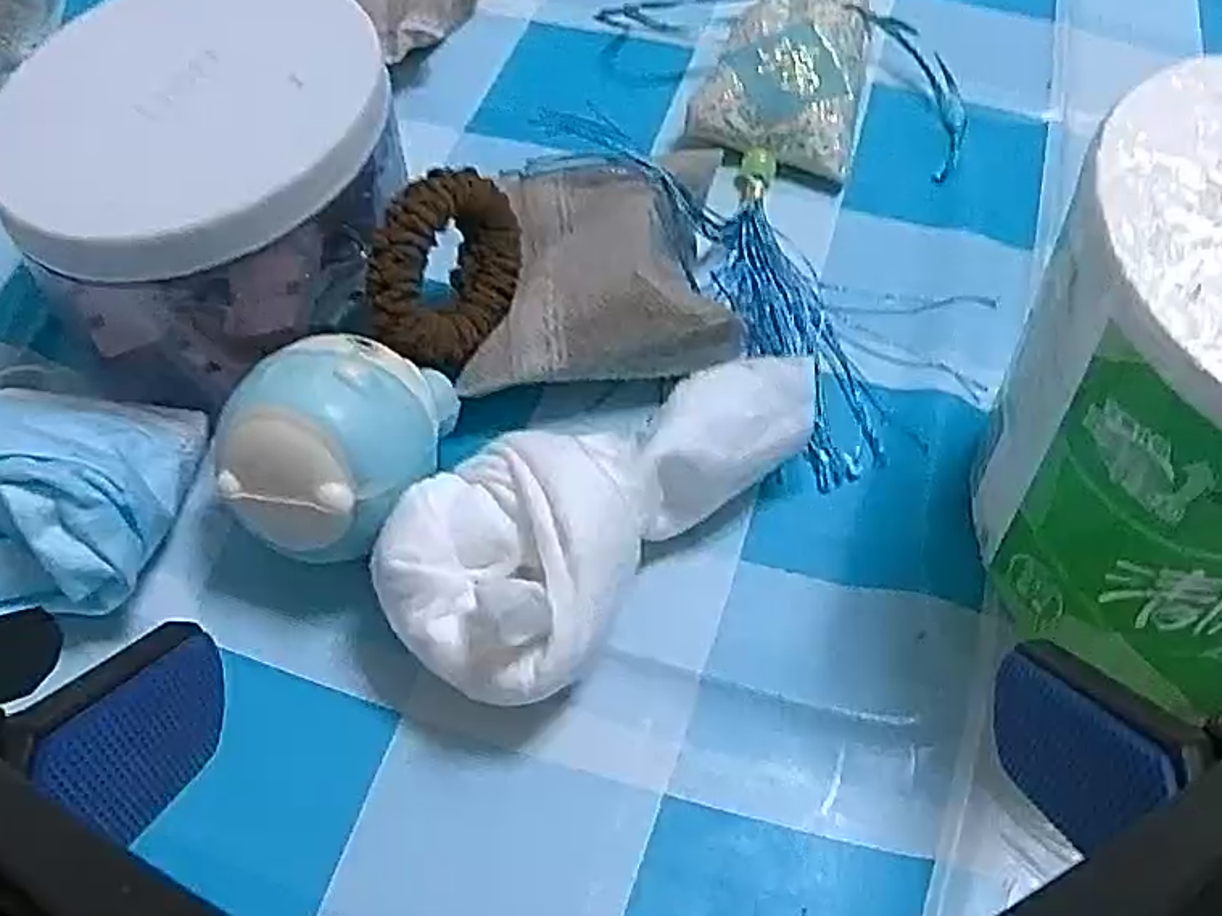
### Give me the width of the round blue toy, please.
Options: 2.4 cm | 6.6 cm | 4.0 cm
4.0 cm

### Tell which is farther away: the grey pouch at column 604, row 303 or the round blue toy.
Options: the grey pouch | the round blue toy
the grey pouch

